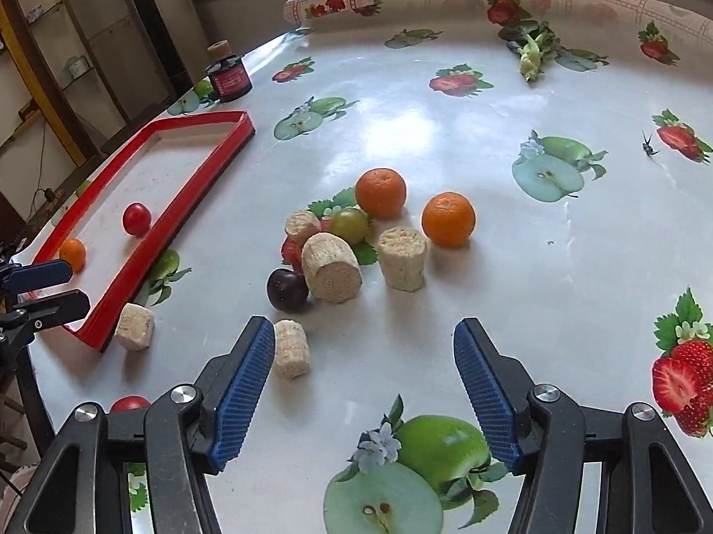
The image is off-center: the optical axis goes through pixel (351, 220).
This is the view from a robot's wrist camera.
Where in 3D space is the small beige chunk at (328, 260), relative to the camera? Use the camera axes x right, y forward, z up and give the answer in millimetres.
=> (-19, 203, -17)
